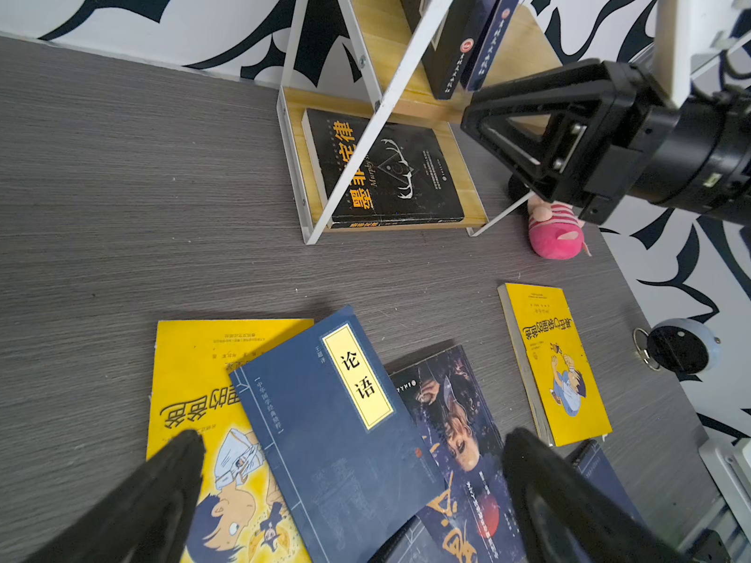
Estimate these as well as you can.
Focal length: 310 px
The black book located at (381, 170) left of the gripper? True or false?
Answer: False
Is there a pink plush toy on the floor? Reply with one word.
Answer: Yes
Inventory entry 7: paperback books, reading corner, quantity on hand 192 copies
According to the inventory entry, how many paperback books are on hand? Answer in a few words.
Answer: 192 copies
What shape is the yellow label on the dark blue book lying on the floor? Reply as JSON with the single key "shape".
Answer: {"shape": "rectangle"}
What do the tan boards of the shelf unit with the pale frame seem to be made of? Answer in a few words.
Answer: Wood or a wood-like board
Estimate the vertical offset, in the tool frame, from the end-effector axis to the black book located at (381, 170). I need it in cm. Roughly is fine.
Answer: 1 centimeter up
